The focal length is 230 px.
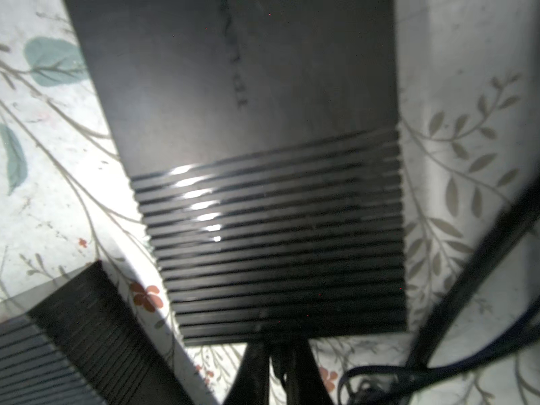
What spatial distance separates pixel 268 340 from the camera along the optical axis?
2.72 inches

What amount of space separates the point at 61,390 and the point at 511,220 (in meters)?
0.168

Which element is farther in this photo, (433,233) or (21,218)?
(21,218)

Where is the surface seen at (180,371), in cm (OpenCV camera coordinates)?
(-4.5, 7.9, 11.7)

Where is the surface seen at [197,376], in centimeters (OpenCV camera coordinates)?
(-3.6, 8.1, 11.7)

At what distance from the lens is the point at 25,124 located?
0.286 feet

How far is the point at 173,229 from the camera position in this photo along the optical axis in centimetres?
6.5

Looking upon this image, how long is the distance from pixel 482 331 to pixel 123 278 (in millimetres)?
150

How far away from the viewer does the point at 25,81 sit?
0.269ft

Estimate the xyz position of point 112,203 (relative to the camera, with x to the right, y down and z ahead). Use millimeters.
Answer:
(-62, 0, 93)

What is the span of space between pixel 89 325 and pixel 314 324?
0.288ft

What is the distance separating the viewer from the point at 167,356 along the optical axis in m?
0.115

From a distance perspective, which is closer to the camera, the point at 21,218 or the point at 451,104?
the point at 451,104

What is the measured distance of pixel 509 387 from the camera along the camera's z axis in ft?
0.306

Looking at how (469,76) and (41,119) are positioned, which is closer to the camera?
(469,76)

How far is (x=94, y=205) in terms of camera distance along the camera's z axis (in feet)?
0.308

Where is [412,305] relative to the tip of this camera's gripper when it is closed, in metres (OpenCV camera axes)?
(0.053, -0.010, -0.007)

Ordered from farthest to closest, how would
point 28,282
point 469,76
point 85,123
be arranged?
point 28,282 > point 85,123 > point 469,76

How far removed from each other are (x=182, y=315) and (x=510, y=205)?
0.360ft

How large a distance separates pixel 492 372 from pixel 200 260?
0.414ft

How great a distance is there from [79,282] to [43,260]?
30 mm

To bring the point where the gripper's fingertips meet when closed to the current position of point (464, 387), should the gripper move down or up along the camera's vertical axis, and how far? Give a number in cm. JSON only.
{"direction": "down", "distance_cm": 2.7}

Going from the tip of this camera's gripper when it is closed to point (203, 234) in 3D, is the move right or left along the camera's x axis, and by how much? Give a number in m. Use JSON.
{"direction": "left", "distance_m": 0.021}

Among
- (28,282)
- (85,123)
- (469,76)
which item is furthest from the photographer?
(28,282)

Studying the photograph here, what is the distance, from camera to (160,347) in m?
0.114

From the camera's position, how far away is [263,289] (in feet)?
0.214

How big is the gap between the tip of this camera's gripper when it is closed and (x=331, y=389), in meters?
0.045
